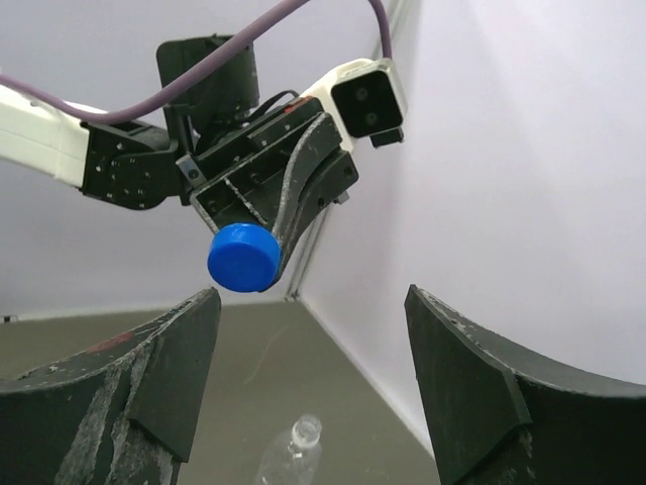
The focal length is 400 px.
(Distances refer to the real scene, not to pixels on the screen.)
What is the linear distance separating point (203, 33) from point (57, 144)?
0.496m

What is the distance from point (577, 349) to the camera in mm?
603

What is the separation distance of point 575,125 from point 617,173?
0.098m

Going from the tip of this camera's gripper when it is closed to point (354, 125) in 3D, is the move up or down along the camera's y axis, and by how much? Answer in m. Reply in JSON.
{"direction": "up", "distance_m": 0.105}

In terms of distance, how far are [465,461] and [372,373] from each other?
2.784 feet

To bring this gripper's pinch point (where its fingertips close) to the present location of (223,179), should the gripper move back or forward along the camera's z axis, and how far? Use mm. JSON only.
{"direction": "forward", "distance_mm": 83}

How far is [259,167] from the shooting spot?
0.240m

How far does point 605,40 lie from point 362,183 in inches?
20.60

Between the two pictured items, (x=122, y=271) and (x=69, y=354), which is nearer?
(x=69, y=354)

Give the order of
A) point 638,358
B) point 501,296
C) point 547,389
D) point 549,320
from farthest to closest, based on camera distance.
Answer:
point 501,296 → point 549,320 → point 638,358 → point 547,389

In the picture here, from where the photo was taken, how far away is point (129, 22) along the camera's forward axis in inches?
24.60

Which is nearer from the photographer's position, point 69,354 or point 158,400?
point 158,400

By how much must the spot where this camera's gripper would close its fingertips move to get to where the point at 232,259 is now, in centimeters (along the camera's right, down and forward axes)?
(-3.4, -1.5, 1.5)

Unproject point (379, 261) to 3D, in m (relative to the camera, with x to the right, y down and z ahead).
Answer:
(0.130, 0.035, 0.919)

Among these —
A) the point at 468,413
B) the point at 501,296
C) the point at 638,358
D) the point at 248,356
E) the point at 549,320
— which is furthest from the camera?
the point at 248,356

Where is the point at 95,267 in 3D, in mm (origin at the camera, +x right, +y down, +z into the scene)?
(-464, 44, 800)

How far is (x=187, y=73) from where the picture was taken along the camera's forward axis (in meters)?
0.255

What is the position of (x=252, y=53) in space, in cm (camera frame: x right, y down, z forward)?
(-5.3, -14.6, 29.7)

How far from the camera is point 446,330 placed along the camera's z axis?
0.344ft

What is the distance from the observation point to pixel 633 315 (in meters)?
0.553

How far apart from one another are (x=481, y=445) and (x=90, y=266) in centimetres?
87.0

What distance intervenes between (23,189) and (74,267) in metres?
0.179

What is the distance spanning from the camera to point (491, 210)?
0.716 meters

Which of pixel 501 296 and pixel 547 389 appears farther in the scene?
pixel 501 296

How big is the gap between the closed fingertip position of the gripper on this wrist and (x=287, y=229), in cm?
6.6

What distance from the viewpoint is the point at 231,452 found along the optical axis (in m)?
0.609

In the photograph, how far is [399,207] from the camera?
0.877 metres
